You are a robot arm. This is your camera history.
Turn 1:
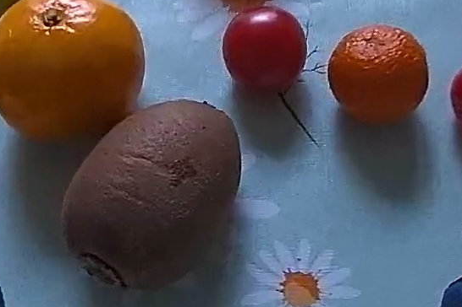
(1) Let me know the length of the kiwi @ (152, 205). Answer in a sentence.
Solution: The maximum extent of the kiwi @ (152, 205) is roughly 6.5 centimeters.
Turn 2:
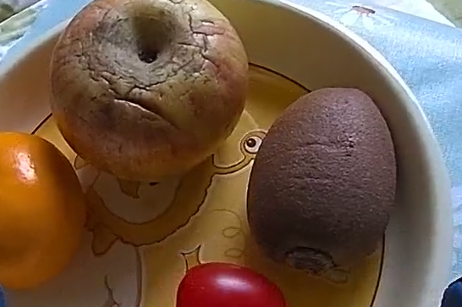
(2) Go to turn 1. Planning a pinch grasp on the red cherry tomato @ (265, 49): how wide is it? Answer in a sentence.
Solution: The red cherry tomato @ (265, 49) is roughly 3.0 centimeters across.
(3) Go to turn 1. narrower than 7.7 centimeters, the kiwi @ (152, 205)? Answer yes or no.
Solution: Yes.
